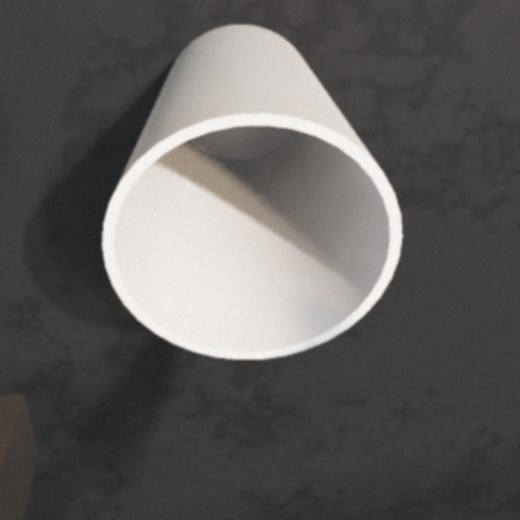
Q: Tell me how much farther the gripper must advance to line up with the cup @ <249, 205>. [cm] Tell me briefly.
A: Roughly 13.8 cm ahead of the tips.
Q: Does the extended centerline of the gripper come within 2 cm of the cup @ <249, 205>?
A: No.
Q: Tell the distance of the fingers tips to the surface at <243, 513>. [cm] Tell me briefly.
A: Approximately 33.5 cm.
